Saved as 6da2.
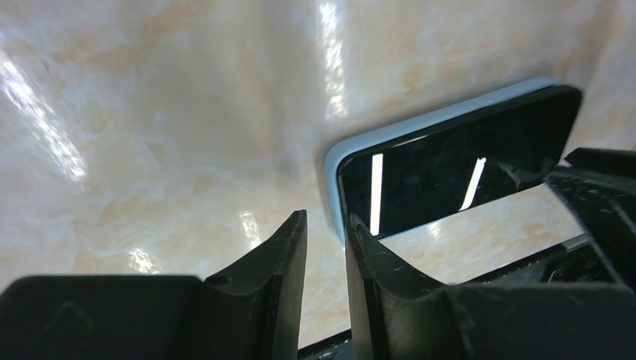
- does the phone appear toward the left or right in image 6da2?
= right
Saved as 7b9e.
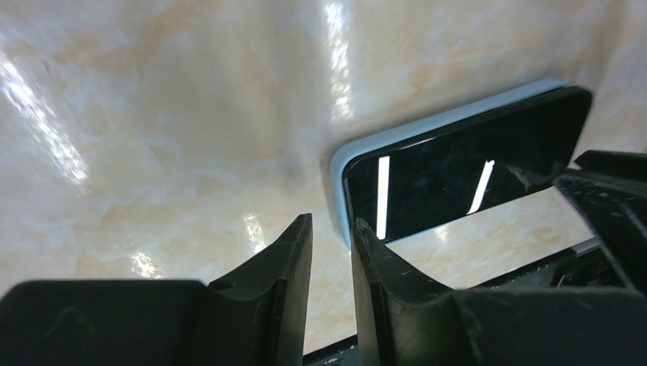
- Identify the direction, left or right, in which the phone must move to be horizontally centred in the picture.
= left
